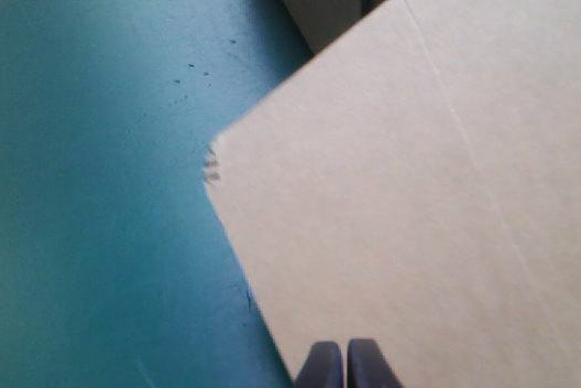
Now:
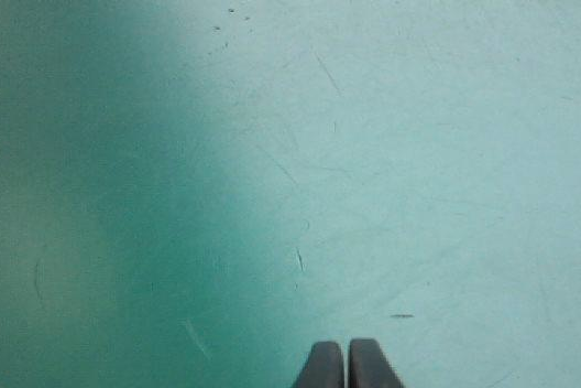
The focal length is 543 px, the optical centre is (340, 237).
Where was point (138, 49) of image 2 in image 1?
[100, 97]
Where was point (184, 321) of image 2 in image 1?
[135, 358]
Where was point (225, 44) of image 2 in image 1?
[184, 97]
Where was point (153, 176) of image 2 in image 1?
[110, 219]
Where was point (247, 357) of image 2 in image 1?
out of view
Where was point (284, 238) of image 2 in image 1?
[234, 280]
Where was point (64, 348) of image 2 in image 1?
[15, 384]
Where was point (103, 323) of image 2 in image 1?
[55, 359]
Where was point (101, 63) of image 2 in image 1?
[64, 109]
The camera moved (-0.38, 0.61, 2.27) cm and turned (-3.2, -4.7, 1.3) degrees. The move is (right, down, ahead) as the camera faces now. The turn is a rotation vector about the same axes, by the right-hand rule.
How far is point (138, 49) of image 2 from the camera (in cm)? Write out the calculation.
In image 1: (100, 97)
Lens distortion: small
With the camera's turn undone = (100, 97) rotated by (3.2, 4.7, -1.3) degrees = (145, 74)
Disparity in y = 74 - 49 = 25 px
Pixels from centre = 74 - 237 = -163 px
Depth = (focal length * move down - pixels from centre * move ahead) / disparity = (543 * 0.61 - (-163) * 2.27) / 25 = (331.23 - (-370.01)) / 25 = 701.24 / 25 = 28.0 cm
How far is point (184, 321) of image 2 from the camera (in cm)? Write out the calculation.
In image 1: (135, 358)
Lens distortion: small
With the camera's turn undone = (135, 358) rotated by (3.2, 4.7, -1.3) degrees = (189, 328)
Disparity in y = 328 - 321 = 7 px, too small to triangulate
Estimated depth: about 22.9 cm
